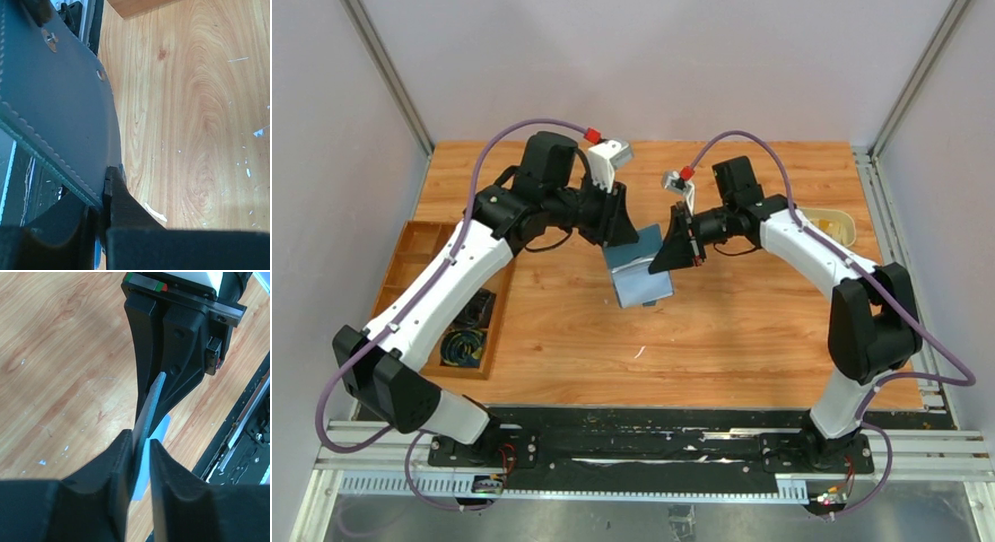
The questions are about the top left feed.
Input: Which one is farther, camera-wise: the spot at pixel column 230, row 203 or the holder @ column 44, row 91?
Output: The spot at pixel column 230, row 203 is the farther one.
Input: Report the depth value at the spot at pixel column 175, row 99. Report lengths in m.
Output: It's roughly 0.389 meters from the lens.
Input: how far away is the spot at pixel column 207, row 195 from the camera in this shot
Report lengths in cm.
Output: The spot at pixel column 207, row 195 sits about 32.4 centimeters away.
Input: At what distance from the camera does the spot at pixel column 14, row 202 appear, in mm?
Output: Close to 470 millimeters.
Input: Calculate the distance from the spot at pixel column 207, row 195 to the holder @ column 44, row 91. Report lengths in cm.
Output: ~27.1 centimeters
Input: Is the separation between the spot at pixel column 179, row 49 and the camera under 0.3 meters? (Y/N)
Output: N.
